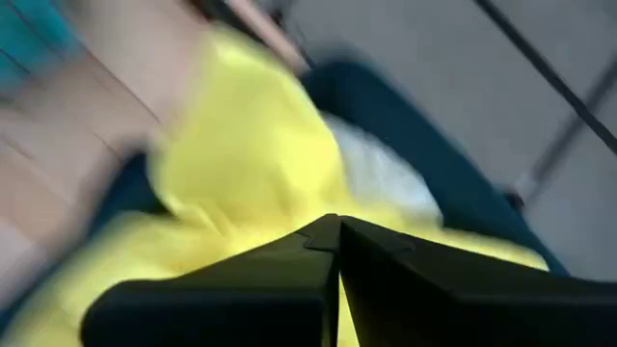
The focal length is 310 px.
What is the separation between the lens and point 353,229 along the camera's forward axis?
75 mm

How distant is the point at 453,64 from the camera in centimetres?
139.9

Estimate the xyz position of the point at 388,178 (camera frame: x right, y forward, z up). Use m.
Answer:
(0.052, 0.206, -0.002)

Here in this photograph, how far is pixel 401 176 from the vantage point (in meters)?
0.207

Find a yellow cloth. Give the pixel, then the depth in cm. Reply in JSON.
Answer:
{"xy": [250, 145], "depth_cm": 16.5}

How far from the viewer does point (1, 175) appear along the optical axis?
0.766 ft

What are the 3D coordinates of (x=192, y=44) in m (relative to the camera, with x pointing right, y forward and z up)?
(-0.106, 0.282, 0.119)

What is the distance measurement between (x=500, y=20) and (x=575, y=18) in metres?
0.490

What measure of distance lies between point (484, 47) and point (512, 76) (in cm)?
19.6

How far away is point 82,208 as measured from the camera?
244 mm

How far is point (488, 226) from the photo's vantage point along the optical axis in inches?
7.72

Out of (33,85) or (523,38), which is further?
(523,38)

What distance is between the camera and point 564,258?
4.651 feet

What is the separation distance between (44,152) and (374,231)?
11.07 inches

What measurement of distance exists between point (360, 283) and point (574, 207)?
1879 millimetres

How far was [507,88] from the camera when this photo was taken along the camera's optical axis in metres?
1.458

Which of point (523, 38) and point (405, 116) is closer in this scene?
point (405, 116)

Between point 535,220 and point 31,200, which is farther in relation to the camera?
point 535,220
